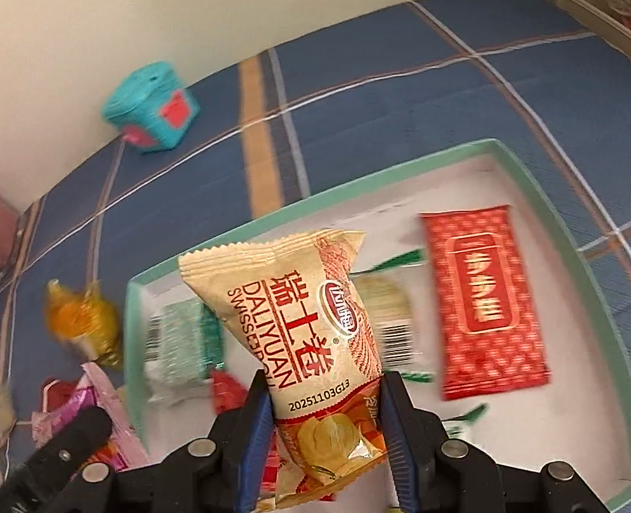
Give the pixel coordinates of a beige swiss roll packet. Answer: (306, 335)
